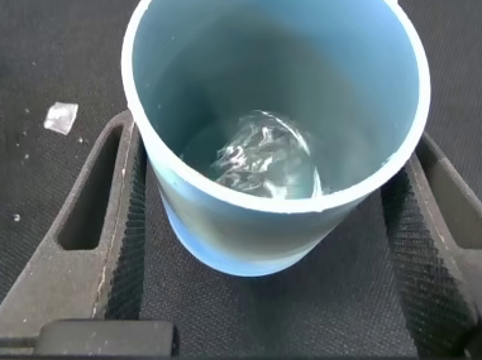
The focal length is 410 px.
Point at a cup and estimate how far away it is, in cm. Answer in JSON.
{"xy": [270, 32], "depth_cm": 12.5}
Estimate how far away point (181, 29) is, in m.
0.113
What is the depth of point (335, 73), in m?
0.124
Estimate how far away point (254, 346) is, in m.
0.167
